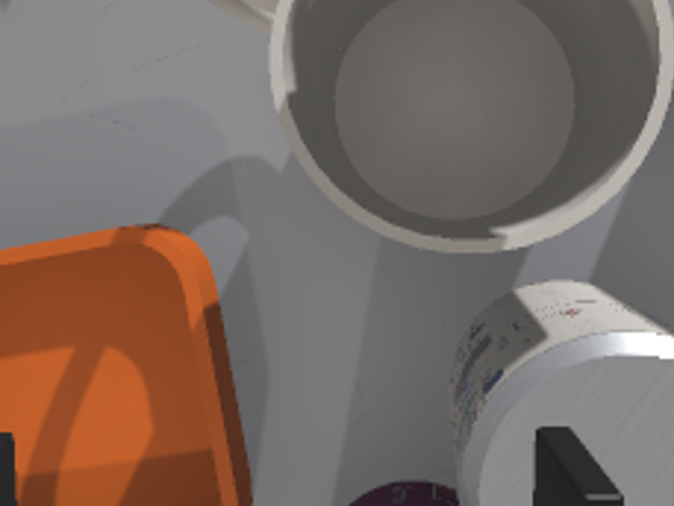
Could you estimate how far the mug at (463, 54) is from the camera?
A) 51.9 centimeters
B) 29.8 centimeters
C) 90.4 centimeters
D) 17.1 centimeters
B

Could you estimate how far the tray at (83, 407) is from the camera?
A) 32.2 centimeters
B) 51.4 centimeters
A

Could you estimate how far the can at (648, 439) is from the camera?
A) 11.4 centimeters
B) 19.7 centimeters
B

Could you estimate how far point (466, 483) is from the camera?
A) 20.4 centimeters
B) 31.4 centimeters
A

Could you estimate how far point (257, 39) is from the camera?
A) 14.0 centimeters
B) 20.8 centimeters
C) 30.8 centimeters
C

